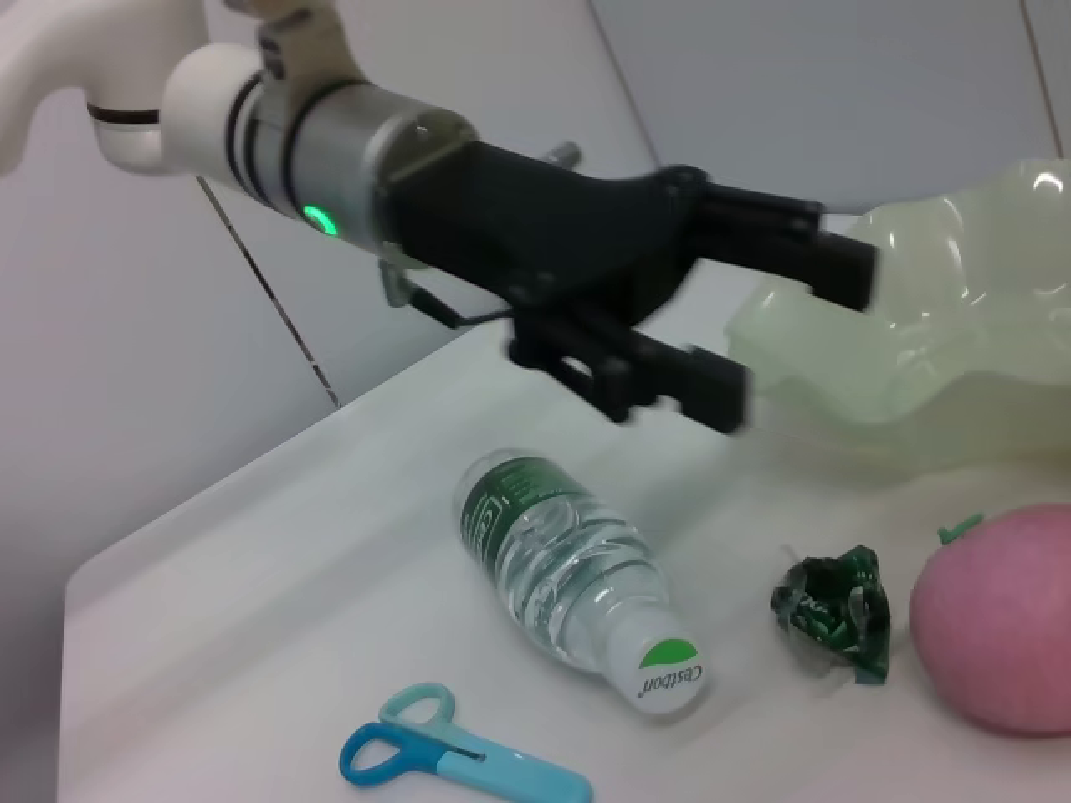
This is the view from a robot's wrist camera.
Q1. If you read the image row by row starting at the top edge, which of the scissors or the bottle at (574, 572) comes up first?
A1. the bottle

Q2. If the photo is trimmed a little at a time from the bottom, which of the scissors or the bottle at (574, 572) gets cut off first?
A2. the scissors

